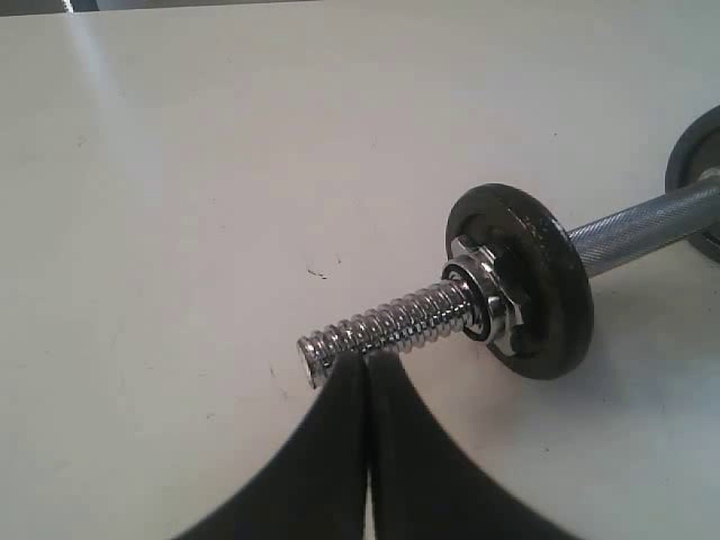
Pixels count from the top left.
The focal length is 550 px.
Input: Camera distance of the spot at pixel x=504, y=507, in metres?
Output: 0.065 m, roughly.
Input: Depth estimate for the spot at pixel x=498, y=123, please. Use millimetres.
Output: About 425 mm.
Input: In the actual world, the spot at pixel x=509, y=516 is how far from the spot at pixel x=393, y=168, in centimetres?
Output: Just about 32.7 cm.
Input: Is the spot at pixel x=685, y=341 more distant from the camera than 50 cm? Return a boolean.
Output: false
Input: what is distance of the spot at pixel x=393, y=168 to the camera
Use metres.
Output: Roughly 0.379 m.
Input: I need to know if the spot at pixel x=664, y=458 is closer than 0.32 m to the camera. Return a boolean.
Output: true
